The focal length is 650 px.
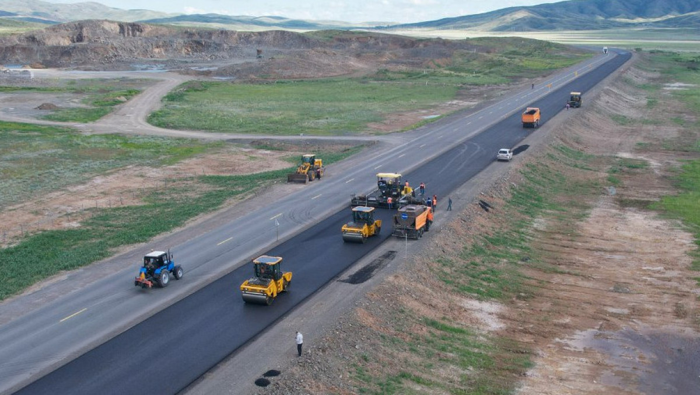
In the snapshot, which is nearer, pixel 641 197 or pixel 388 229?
pixel 388 229

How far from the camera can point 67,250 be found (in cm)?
4447

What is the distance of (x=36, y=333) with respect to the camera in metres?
31.1

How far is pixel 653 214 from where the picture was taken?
5831cm

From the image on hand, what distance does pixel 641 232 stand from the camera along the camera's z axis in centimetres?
5338

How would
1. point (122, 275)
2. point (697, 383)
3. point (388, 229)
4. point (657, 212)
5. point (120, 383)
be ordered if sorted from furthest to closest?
point (657, 212) → point (388, 229) → point (122, 275) → point (697, 383) → point (120, 383)

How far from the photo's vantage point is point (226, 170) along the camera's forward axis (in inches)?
2788

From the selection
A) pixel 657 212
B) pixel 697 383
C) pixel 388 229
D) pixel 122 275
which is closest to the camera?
pixel 697 383

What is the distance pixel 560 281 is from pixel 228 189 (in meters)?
31.9

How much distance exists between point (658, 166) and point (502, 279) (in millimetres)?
43595

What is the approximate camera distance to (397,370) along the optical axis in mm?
28859

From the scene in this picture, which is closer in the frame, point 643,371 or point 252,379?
point 252,379

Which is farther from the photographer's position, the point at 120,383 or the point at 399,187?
the point at 399,187

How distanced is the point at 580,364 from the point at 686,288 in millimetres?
14429

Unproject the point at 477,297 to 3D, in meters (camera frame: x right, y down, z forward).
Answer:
(7.72, 6.03, 39.53)

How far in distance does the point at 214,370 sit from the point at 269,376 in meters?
2.44

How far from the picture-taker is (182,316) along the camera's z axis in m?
32.6

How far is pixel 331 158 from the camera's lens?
74188 millimetres

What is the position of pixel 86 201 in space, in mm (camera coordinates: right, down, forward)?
(-23441, 337, 58062)

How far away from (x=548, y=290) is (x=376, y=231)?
12008 millimetres

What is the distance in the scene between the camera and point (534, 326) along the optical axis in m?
36.4

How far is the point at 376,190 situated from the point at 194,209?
1549 cm

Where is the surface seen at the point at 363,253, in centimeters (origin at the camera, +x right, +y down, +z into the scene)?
(88, 357, 4175)
